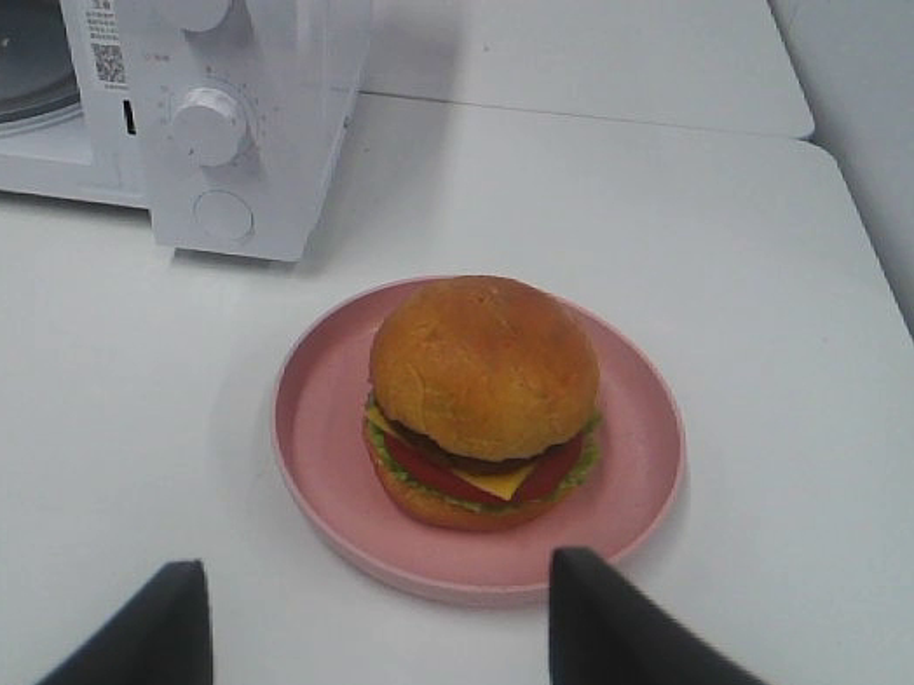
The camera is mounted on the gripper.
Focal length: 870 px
The sideways correction needed to align the end effector with the plate seen at column 320, row 473 is 1.9cm left.
The forward distance from the fingertips along the gripper's pointing direction to the plate seen at column 320, row 473 is 29.2cm.
